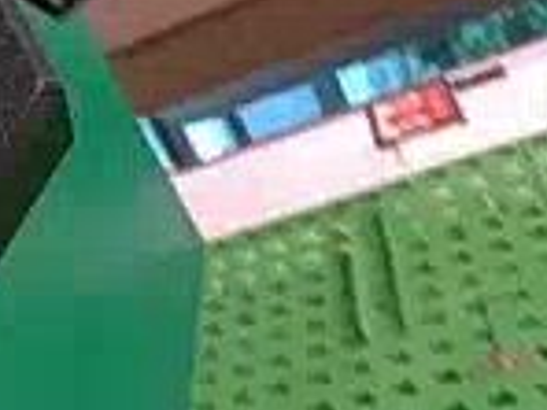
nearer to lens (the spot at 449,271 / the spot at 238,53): spot at 449,271
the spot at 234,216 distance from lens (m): 1.545
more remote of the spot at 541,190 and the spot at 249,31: spot at 249,31
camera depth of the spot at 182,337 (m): 1.067
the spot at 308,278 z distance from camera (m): 1.130
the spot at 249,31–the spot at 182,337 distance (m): 1.665
